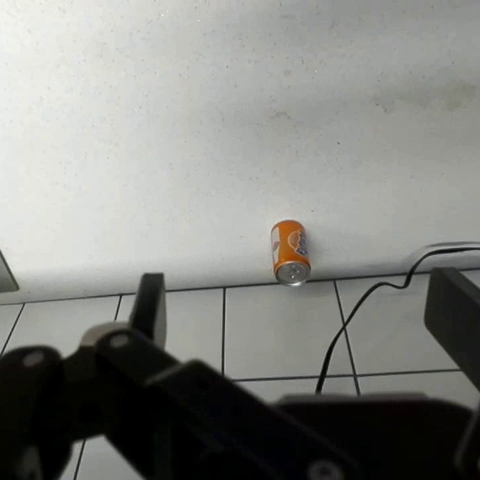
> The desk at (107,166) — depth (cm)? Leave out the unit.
75.5
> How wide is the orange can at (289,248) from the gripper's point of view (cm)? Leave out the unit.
5.4
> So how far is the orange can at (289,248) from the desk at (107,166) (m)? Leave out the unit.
0.308
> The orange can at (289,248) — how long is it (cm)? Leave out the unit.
10.6
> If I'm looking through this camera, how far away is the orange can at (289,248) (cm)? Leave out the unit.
75.0
